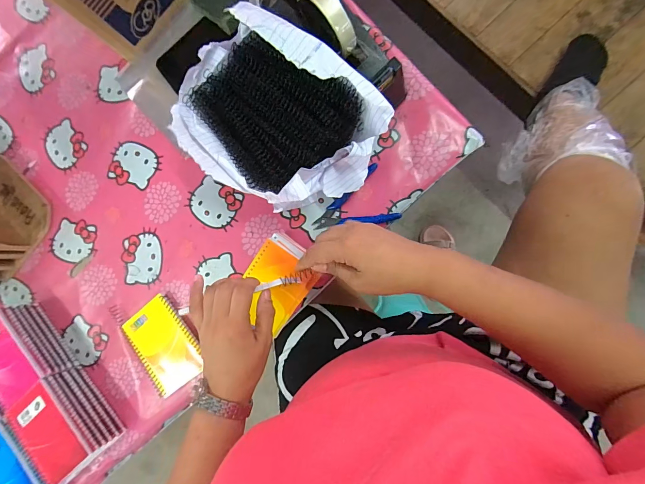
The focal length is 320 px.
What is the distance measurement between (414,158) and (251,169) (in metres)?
0.225

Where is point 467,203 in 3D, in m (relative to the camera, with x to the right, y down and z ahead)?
(0.497, -0.132, 1.101)

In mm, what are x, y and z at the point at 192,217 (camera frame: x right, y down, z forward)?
(-205, -39, 509)

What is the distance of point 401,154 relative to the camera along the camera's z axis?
0.456 meters

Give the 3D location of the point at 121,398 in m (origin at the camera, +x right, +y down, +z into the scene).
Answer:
(-0.324, 0.253, 0.519)

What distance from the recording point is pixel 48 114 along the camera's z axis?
1.844ft

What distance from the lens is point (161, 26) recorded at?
504mm

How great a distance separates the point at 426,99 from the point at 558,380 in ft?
1.199

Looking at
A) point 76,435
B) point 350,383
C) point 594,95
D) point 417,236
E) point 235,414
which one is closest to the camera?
point 350,383

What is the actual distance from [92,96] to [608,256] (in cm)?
79.2

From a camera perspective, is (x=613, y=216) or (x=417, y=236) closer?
(x=613, y=216)

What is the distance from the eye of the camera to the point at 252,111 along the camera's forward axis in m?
0.417

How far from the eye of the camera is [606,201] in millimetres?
383

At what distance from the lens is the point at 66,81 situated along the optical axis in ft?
1.822

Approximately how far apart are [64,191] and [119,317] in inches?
9.37

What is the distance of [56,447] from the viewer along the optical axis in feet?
1.529

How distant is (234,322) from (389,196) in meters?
0.268

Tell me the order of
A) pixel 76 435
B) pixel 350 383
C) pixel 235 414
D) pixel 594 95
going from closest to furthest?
1. pixel 350 383
2. pixel 235 414
3. pixel 76 435
4. pixel 594 95

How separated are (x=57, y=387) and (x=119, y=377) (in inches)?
3.09

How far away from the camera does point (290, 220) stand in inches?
19.00

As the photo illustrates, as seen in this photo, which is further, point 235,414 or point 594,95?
point 594,95

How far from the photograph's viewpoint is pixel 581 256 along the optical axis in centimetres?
38.5

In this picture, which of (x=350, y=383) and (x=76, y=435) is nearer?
(x=350, y=383)
